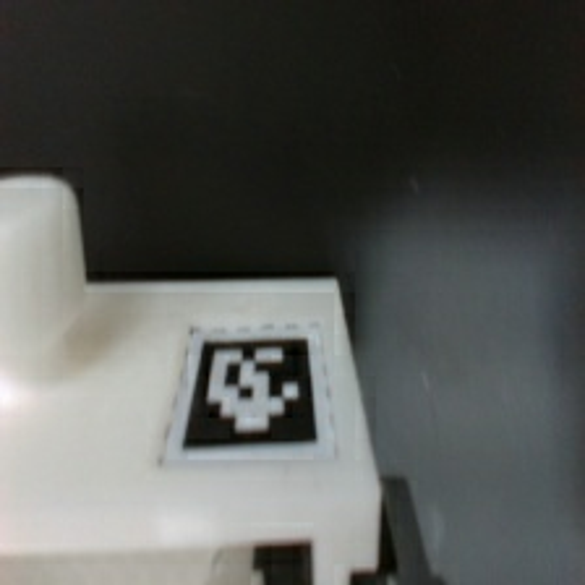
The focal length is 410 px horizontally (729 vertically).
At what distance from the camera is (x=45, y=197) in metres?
0.07

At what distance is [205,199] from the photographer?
9.3cm

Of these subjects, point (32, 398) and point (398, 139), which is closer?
point (32, 398)

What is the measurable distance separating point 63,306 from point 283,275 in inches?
1.78

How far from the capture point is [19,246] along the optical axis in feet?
0.21

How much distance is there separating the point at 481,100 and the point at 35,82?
0.311 ft

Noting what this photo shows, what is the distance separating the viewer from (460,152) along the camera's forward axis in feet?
0.29

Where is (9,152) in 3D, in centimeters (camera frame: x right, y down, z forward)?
(-6.4, -1.7, 9.2)

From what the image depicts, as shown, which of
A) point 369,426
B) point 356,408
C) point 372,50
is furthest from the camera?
point 369,426

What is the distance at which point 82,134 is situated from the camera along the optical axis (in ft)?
0.30

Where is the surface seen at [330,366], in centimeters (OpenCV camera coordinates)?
(0.6, 0.8, 7.1)

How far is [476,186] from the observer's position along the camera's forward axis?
0.298 feet

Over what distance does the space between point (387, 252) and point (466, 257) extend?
1.8 cm

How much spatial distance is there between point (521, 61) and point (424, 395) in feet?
0.15

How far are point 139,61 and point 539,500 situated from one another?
115mm

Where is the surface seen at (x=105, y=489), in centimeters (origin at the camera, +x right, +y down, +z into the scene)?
(-2.5, 1.5, 5.4)

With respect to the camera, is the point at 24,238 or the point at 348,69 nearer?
the point at 24,238

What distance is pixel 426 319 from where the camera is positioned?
0.323 ft

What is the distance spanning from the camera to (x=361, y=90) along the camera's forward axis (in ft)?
0.28

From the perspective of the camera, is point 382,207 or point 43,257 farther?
point 382,207

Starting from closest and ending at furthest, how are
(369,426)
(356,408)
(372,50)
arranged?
1. (356,408)
2. (372,50)
3. (369,426)

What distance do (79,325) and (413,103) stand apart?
72 mm

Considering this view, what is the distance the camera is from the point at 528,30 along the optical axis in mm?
83
